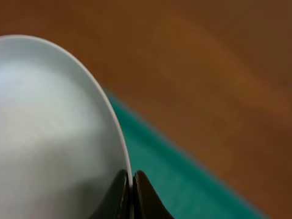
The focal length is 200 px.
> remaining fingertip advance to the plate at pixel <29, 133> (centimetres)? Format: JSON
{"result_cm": 3.9}
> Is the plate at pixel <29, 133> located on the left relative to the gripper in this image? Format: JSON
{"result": true}
